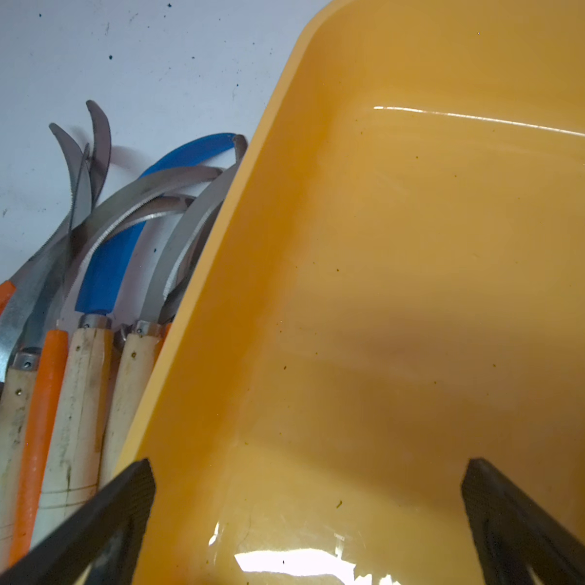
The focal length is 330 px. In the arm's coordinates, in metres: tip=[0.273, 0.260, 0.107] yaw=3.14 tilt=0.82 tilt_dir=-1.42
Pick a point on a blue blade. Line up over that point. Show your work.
Blue blade: pixel (104, 277)
Going straight down, the gripper lands at: (340, 451)
Offset right in the image: about -0.149 m
Offset up in the image: about 0.095 m
Image right, in the arm's axes = (cos(yaw), sin(yaw)) = (cos(3.14), sin(3.14)) = (-1.000, 0.002)
Image up, in the arm's axes = (-sin(yaw), cos(yaw)) = (-0.002, -1.000)
Move = offset right * image right + offset up * image up = -0.149 * (-1.000, 0.002) + 0.095 * (-0.002, -1.000) = (0.149, -0.095) m
Goal = tip + move = (0.273, 0.260) + (0.149, -0.095) = (0.422, 0.165) m
Distance to move = sqrt(0.149^2 + (-0.095)^2) = 0.177 m
Lined up before the move (within 0.02 m)? 0.177 >= 0.02, so no
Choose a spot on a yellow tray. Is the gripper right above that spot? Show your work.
Yellow tray: pixel (497, 269)
Going straight down, the gripper lands at: (340, 451)
Offset right in the image: about 0.095 m
Offset up in the image: about 0.093 m
Image right, in the arm's axes = (cos(yaw), sin(yaw)) = (cos(3.14), sin(3.14)) = (-1.000, 0.002)
Image up, in the arm's axes = (-sin(yaw), cos(yaw)) = (-0.002, -1.000)
Move = offset right * image right + offset up * image up = 0.095 * (-1.000, 0.002) + 0.093 * (-0.002, -1.000) = (-0.095, -0.093) m
Goal = tip + move = (0.273, 0.260) + (-0.095, -0.093) = (0.178, 0.167) m
Distance to move = sqrt((-0.095)^2 + (-0.093)^2) = 0.133 m
Lined up (within 0.02 m)? 0.133 >= 0.02, so no
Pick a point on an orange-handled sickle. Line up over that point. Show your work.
Orange-handled sickle: pixel (51, 366)
Going straight down, the gripper lands at: (340, 451)
Offset right in the image: about -0.160 m
Offset up in the image: about 0.040 m
Image right, in the arm's axes = (cos(yaw), sin(yaw)) = (cos(3.14), sin(3.14)) = (-1.000, 0.002)
Image up, in the arm's axes = (-sin(yaw), cos(yaw)) = (-0.002, -1.000)
Move = offset right * image right + offset up * image up = -0.160 * (-1.000, 0.002) + 0.040 * (-0.002, -1.000) = (0.160, -0.040) m
Goal = tip + move = (0.273, 0.260) + (0.160, -0.040) = (0.433, 0.220) m
Distance to move = sqrt(0.160^2 + (-0.040)^2) = 0.165 m
Lined up before the move (within 0.02 m)? 0.165 >= 0.02, so no
